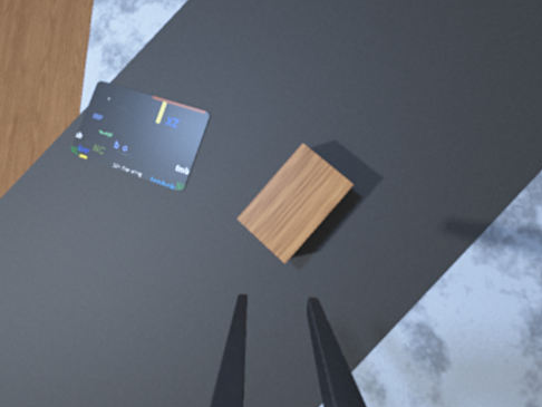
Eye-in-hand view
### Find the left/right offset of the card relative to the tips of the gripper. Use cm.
Left by 8.3cm.

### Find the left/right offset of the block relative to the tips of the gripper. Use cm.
Right by 1.4cm.

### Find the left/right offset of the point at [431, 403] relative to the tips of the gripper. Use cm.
Right by 8.5cm.

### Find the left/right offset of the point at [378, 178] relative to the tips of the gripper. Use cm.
Right by 6.4cm.

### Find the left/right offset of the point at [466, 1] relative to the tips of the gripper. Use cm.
Right by 12.0cm.

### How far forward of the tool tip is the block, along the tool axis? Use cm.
8.2cm.

